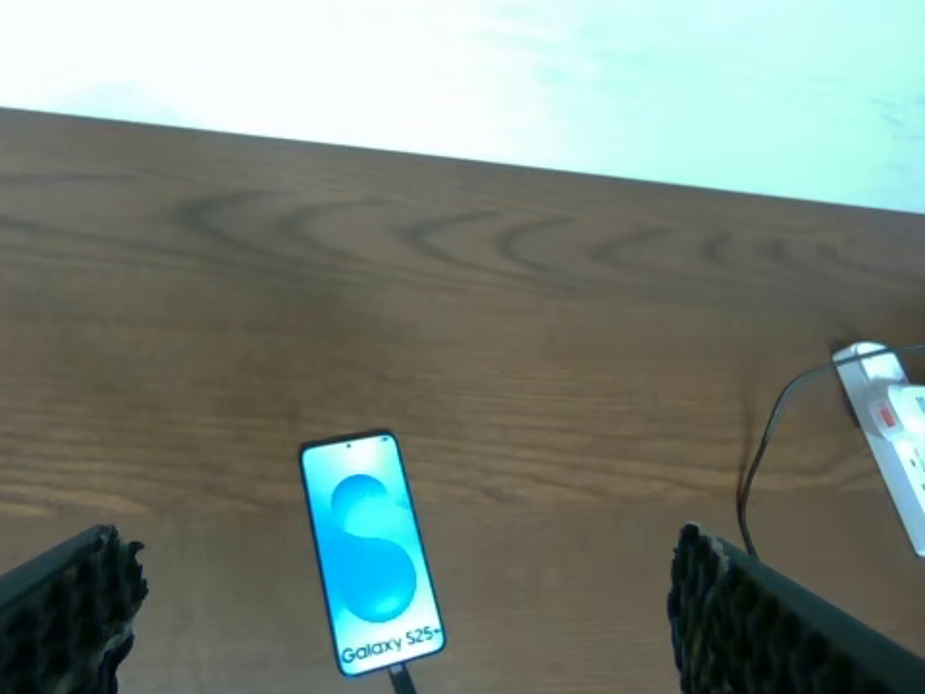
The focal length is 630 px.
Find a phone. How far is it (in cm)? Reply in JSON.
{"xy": [388, 629], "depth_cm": 42.1}
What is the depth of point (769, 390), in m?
0.606
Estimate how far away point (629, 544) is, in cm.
49.8
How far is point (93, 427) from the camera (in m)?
0.441
